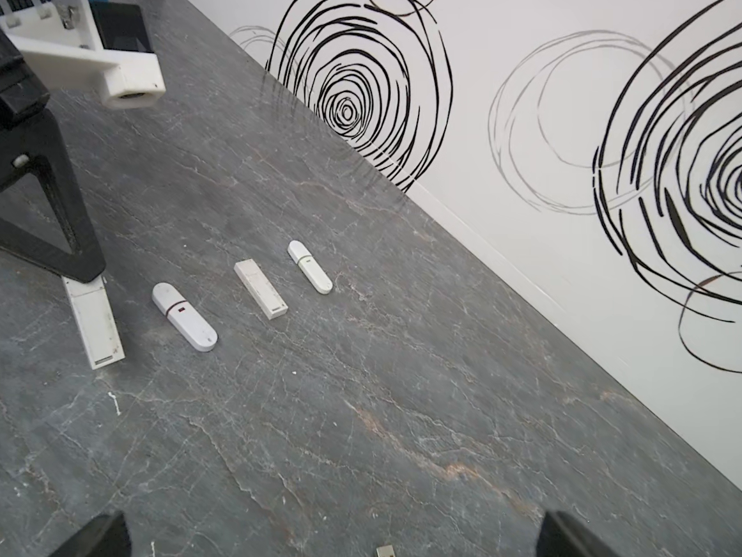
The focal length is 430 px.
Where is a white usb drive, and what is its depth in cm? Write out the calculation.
Position in the image: (298, 251)
Endpoints: (291, 242), (329, 292)
Span in the image = √((329 - 291)² + (292 - 242)²) = 63 px
Real span ≈ 5.9 cm
Distance from the camera = focal length · real span / span in the image = 430 · 5.9 / 63 = 40.3 cm
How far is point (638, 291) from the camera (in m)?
0.53
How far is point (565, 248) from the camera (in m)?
0.56
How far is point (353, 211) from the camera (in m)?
0.51
